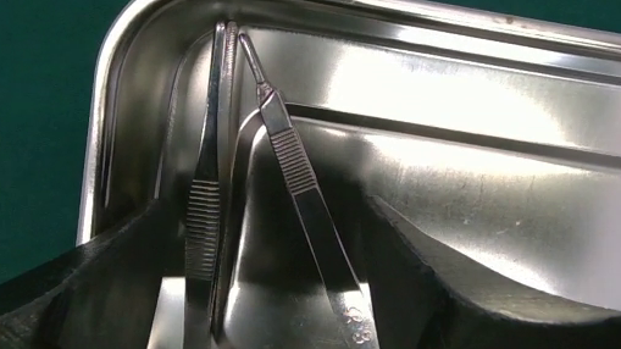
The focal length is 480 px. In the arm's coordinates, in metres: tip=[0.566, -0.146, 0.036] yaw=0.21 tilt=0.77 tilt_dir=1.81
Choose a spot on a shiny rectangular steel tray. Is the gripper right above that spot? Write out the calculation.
Shiny rectangular steel tray: pixel (516, 133)
Spot straight below the gripper: (266, 202)
Gap right in the image ≈ 0.079 m
Gap up in the image ≈ 0.022 m
Image right, in the arm's axes = (cos(yaw), sin(yaw)) = (cos(0.21), sin(0.21)) = (0.978, 0.208)
Image up, in the arm's axes = (-sin(yaw), cos(yaw)) = (-0.208, 0.978)
Move = gap right × image right + gap up × image up = 0.079 × (0.978, 0.208) + 0.022 × (-0.208, 0.978) = (0.073, 0.038) m
Goal = tip + move = (0.566, -0.146) + (0.073, 0.038) = (0.639, -0.108) m
Distance to move = √(0.073² + 0.038²) = 0.082 m
Lined up (within 0.02 m)? 0.082 ≥ 0.02, so no
